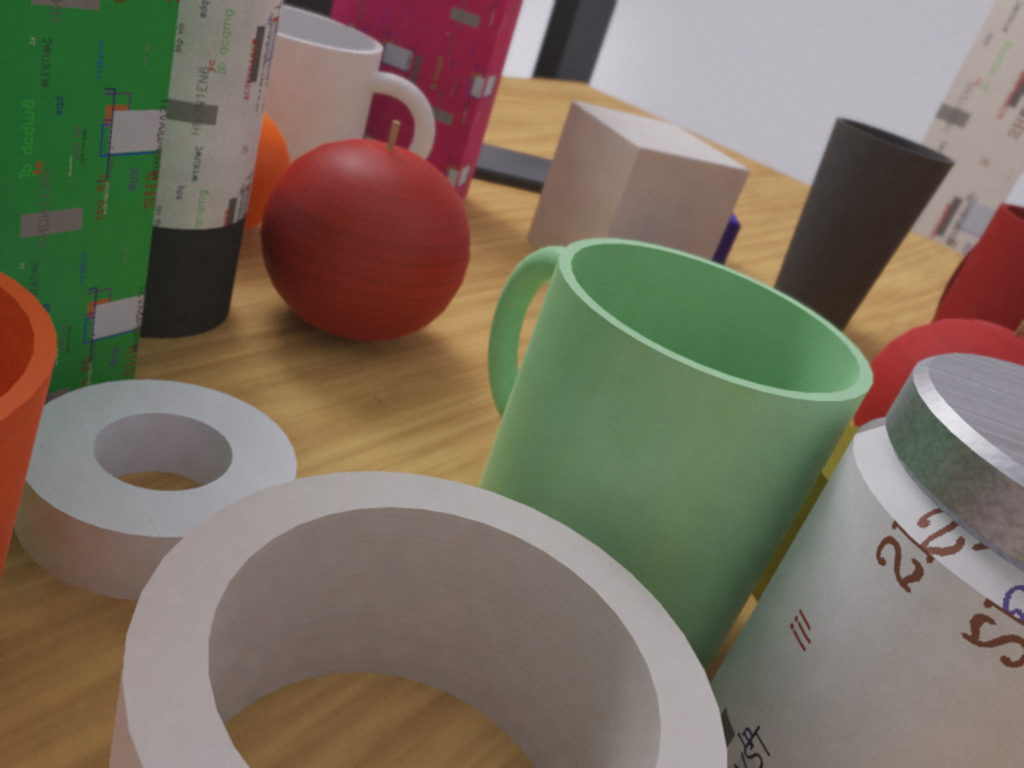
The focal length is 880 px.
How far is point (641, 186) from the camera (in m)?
0.421
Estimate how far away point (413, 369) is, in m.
0.329
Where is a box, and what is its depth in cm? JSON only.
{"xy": [635, 184], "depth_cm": 41.9}
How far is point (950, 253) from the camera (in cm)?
84.5
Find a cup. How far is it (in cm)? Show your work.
Location: (857, 216)
Opposite edges: (810, 190), (898, 247)
Size in the image = sqrt((898 - 810)^2 + (247 - 190)^2) = 105 px
Physical size ≈ 5.7 cm
Distance = focal length * physical size / size in the image = 880 * 5.7 / 105 = 47.8 cm
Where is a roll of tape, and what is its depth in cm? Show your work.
Location: (134, 436)
Opposite edges: (27, 551), (229, 396)
Size in the image = sqrt((229 - 27)^2 + (551 - 396)^2) = 255 px
Physical size ≈ 6.4 cm
Distance = focal length * physical size / size in the image = 880 * 6.4 / 255 = 22.1 cm
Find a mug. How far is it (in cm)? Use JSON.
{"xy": [665, 419], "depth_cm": 18.4}
